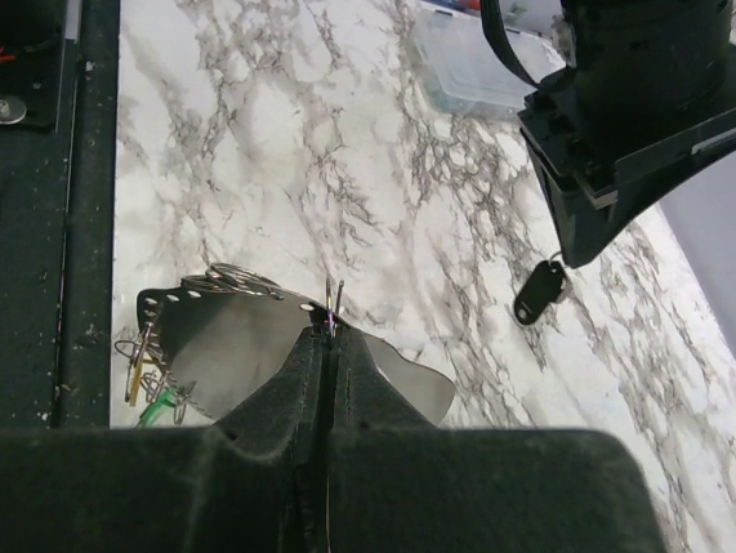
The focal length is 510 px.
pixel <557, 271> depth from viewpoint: 11.9in
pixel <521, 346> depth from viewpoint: 19.4in
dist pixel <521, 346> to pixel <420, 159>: 8.9in
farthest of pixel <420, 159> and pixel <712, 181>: pixel <712, 181>
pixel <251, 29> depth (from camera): 21.4in
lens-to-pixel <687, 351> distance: 23.7in
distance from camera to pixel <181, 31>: 19.6in
